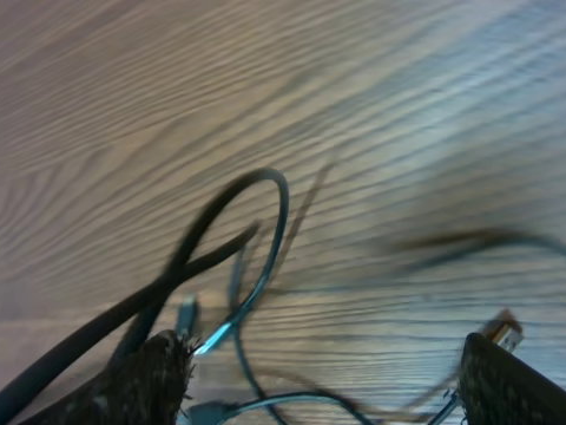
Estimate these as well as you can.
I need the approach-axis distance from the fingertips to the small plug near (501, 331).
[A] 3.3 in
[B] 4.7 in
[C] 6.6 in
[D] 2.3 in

A

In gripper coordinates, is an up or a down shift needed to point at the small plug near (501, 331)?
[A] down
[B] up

A

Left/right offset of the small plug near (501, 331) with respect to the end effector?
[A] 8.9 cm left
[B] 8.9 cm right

B

